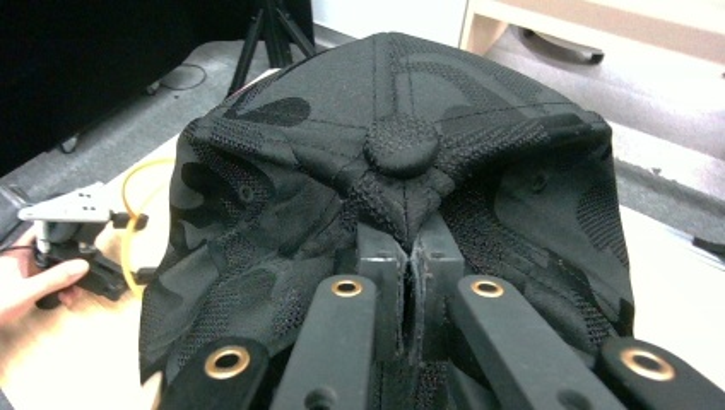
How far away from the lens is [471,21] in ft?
4.53

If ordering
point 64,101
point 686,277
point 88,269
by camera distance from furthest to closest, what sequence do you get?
1. point 64,101
2. point 686,277
3. point 88,269

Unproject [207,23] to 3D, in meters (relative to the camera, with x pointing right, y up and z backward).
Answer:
(-0.687, 0.810, -1.647)

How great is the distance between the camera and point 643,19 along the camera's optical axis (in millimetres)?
1118

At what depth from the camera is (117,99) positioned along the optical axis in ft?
4.83

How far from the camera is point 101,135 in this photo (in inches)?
60.56

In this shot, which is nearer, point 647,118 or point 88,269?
point 88,269

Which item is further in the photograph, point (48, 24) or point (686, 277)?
point (48, 24)

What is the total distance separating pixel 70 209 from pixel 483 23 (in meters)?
1.55

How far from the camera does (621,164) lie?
1346 mm

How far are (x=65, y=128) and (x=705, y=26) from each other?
6.903ft

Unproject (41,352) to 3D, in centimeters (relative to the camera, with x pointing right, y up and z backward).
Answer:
(-36.5, -16.9, -42.1)

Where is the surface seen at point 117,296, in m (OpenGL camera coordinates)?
(-0.272, -0.102, -0.411)

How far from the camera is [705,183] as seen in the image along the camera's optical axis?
128.8 cm

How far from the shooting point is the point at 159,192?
0.57 metres

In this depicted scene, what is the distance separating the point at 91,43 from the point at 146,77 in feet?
0.82

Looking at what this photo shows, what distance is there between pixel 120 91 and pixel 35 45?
32.2 cm

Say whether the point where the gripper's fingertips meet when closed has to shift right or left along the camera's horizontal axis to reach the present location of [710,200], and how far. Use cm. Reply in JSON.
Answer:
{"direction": "right", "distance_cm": 116.9}

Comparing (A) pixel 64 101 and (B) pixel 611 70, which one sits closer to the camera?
(A) pixel 64 101

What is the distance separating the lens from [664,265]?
0.47 meters

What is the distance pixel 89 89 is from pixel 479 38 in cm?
153.6

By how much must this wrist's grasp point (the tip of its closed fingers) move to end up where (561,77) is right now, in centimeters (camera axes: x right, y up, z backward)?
(88.4, 57.4, -153.8)

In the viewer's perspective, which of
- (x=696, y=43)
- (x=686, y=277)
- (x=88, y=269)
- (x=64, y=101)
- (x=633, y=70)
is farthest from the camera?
(x=633, y=70)

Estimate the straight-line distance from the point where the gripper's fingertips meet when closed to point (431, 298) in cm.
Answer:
3.7

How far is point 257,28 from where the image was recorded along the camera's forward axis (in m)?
1.47

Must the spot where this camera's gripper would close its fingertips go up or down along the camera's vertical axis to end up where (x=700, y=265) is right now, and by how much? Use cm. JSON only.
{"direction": "down", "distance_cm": 7.2}

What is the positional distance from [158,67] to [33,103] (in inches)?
18.43
